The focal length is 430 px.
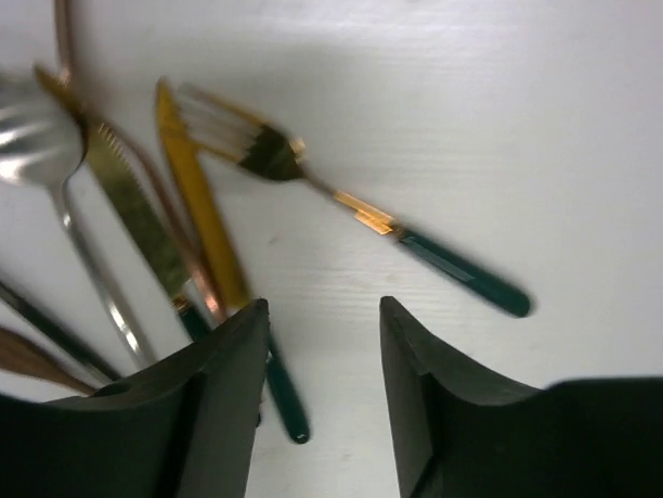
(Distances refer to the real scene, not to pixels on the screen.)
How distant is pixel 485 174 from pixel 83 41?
0.170 m

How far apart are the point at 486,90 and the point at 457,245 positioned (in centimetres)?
7.0

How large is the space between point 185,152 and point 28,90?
0.182 feet

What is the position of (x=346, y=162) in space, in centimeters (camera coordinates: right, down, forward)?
(0.6, -3.7, 18.4)

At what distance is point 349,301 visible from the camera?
0.699 feet

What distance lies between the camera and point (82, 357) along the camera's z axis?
0.699 ft

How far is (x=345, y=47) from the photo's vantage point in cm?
16.6

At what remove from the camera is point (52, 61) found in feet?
0.532

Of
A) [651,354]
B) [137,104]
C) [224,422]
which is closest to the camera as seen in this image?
[224,422]

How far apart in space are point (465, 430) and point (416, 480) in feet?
0.126

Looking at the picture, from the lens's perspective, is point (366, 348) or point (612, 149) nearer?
point (612, 149)

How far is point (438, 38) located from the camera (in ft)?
0.547

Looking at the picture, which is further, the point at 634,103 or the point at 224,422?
the point at 634,103

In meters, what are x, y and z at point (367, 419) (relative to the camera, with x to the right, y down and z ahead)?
(0.021, 0.099, 0.248)

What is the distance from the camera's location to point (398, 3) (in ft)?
0.528

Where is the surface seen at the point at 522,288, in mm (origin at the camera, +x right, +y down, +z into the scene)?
(98, 20, 216)

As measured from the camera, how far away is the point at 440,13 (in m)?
0.163

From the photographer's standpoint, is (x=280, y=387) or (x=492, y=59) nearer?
(x=492, y=59)

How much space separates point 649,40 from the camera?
0.561 ft

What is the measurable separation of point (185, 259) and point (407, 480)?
0.465 feet

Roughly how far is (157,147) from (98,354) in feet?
0.370

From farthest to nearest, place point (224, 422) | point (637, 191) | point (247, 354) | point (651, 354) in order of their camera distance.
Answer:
point (651, 354) → point (637, 191) → point (247, 354) → point (224, 422)

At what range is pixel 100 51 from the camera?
162 millimetres
